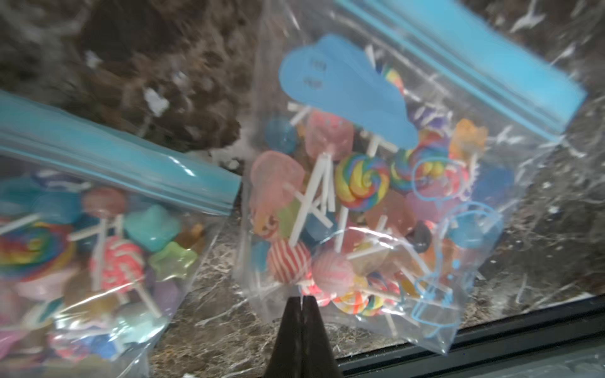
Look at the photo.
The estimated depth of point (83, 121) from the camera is 3.2 inches.
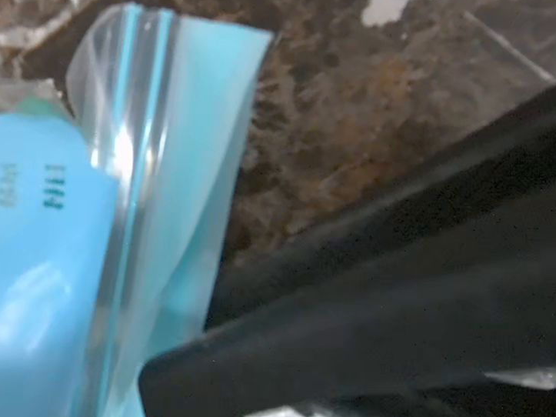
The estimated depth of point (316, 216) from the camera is 4.8 inches.
